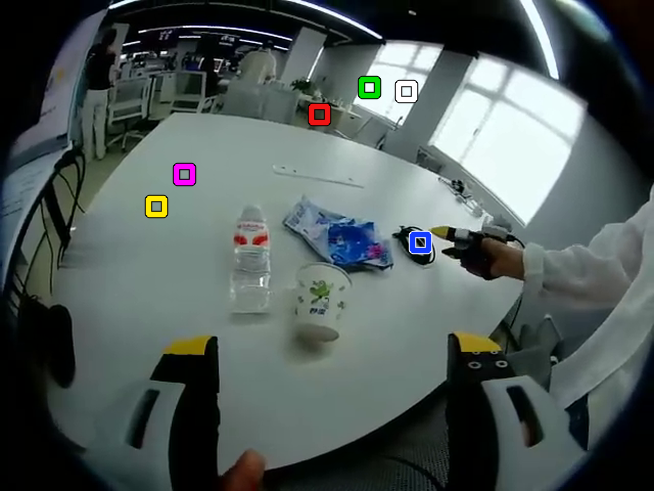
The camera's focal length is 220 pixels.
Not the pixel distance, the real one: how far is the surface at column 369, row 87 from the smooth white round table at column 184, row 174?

463.4 centimeters

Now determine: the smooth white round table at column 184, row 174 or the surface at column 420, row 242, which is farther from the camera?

The surface at column 420, row 242

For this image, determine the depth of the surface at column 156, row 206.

28.9 centimeters

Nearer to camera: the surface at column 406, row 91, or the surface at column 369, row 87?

The surface at column 406, row 91

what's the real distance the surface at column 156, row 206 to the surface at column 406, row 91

398.2 centimeters

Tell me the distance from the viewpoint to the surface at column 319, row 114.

334.7 centimeters

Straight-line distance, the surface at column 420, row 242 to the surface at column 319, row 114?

367.1 centimeters

